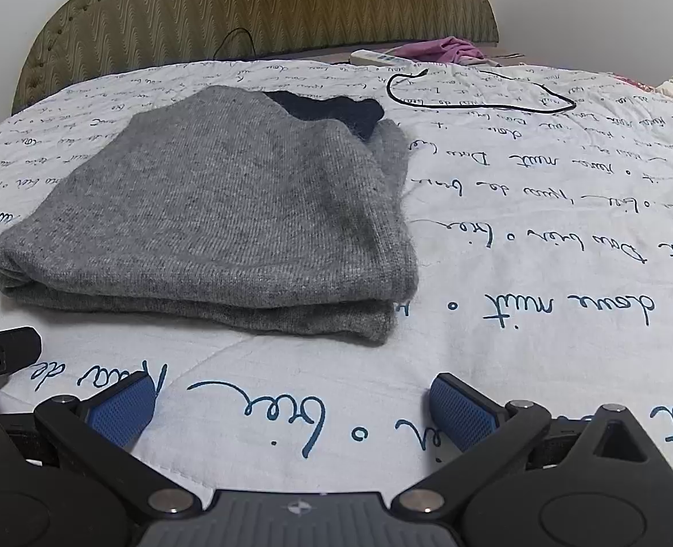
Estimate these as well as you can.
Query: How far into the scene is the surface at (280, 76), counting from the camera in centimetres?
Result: ~61.7 cm
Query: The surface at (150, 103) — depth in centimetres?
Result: ~53.0 cm
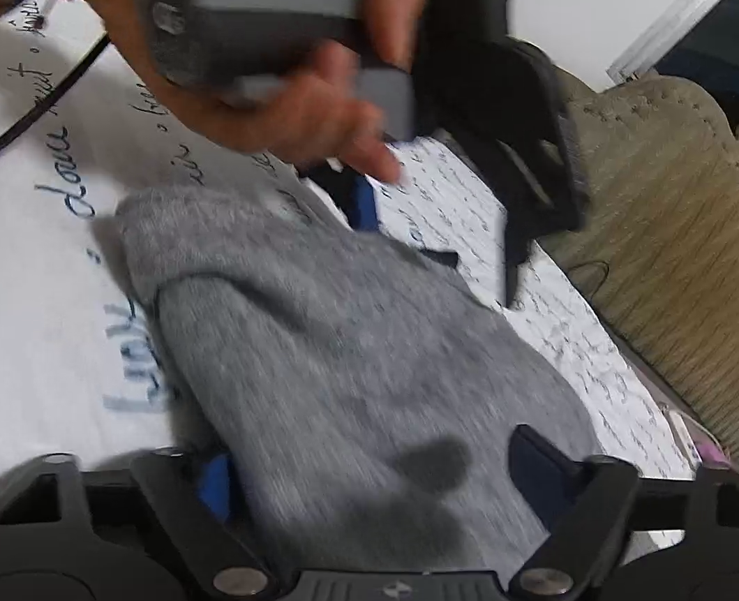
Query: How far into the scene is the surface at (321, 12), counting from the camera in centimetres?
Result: ~13.3 cm
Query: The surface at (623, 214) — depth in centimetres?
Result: ~102.8 cm
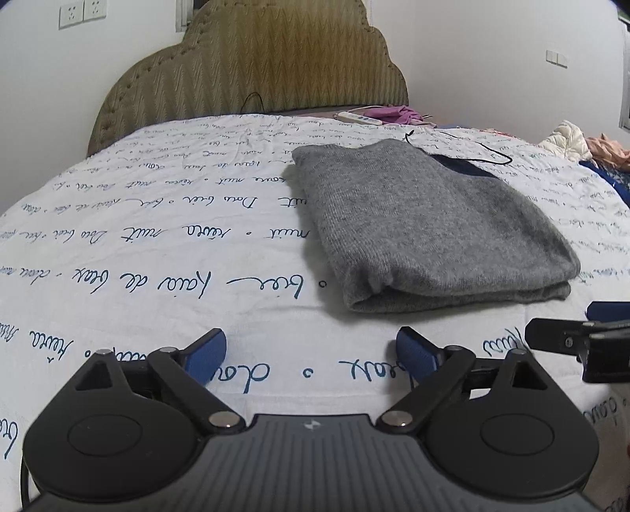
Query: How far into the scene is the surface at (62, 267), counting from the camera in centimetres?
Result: ~18.8 cm
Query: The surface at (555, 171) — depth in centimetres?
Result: ~50.7 cm
